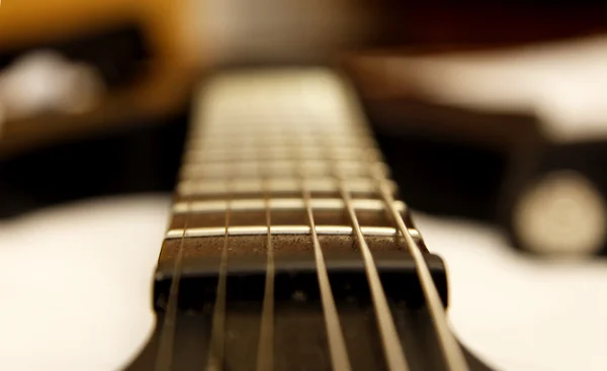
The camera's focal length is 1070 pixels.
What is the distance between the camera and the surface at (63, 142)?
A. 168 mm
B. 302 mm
B
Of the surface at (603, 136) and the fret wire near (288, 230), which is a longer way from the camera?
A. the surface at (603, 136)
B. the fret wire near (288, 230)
A
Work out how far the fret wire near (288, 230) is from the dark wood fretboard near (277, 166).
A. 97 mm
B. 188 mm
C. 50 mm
C
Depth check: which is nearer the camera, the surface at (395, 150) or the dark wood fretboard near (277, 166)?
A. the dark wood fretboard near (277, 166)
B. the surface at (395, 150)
A
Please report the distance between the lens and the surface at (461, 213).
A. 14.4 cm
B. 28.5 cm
B
